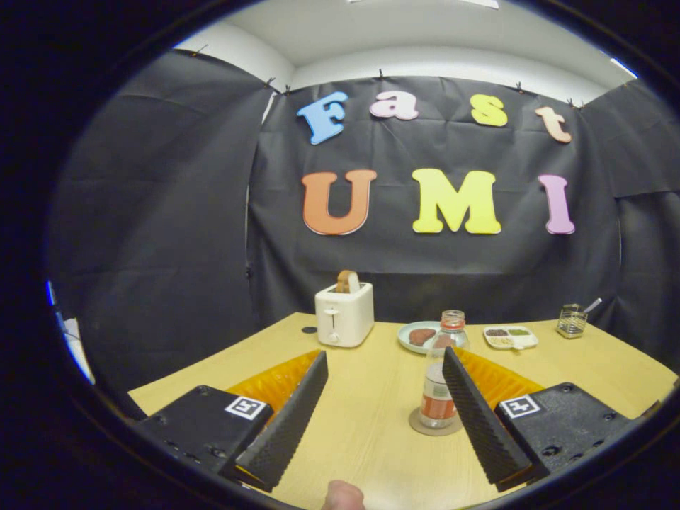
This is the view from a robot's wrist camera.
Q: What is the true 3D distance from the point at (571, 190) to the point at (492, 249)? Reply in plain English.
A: My estimate is 0.440m.
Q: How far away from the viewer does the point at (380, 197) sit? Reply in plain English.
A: I'd estimate 0.750m.
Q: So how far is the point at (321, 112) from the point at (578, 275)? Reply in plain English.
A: I'd say 1.235m.
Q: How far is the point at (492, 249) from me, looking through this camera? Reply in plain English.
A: Roughly 0.631m from the viewpoint.
